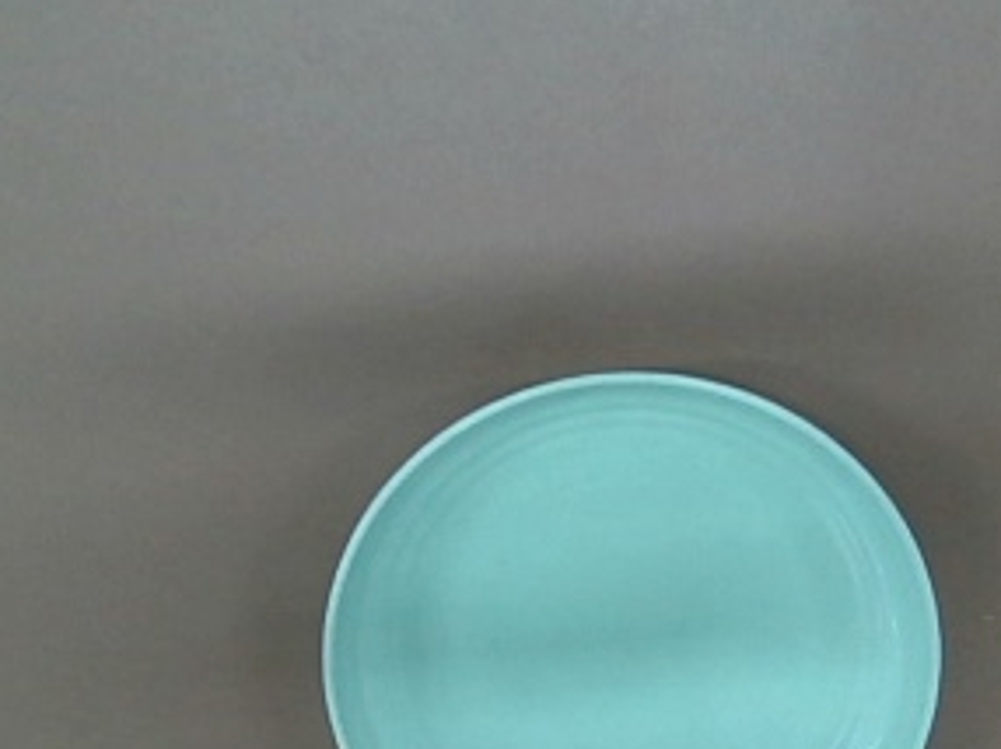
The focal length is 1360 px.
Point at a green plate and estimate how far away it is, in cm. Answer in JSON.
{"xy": [638, 649], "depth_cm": 45.6}
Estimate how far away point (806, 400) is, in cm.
43.4
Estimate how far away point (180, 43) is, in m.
0.40
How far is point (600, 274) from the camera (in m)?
0.42
